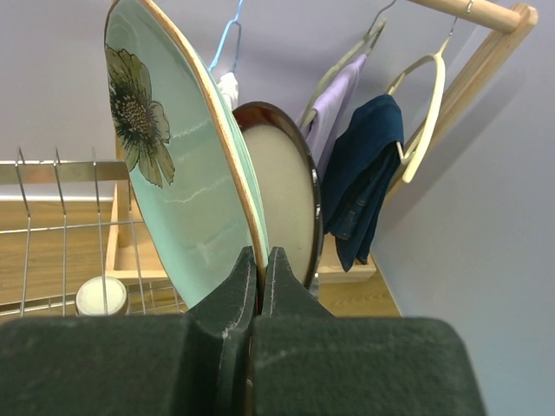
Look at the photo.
[request] Give me the range from the camera to point <202, 120>. Measure in inches. Tell me briefly.
[reply] Depth: 6.2 inches.
[request] Which of the two, point <275, 367> or point <498, 322>, is further from the camera? Answer in a sentence.
[reply] Point <498, 322> is farther.
[request] How much more remote from the camera is point <208, 39> than point <211, 204> in inches? Answer in a sentence.
[reply] Point <208, 39> sits 14.5 inches further back.
[request] For the log: distance between point <202, 120> and point <476, 230> in inches? Tell me briefly.
[reply] ~25.9 inches
